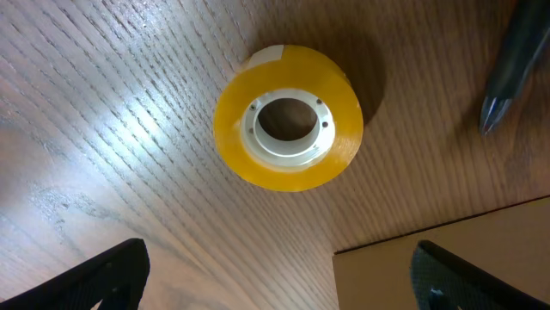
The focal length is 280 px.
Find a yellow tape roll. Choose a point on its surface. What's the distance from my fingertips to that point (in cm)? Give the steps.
Where the fingertips would meet: at (274, 254), depth ≈ 9.5 cm
Yellow tape roll: at (289, 71), depth ≈ 9.0 cm
Ahead = object depth − fingertip depth = 9.0 − 9.5 = -0.5 cm
Right of the fingertips ≈ 0.5 cm
Down from the fingertips ≈ -6.1 cm
Total distance = √(ahead² + right² + down²) = √((-0.5)² + 0.5² + (-6.1)²) = 6.1 cm
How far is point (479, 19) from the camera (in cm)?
9.6
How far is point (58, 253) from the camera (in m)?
0.18
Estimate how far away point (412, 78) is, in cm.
10.9
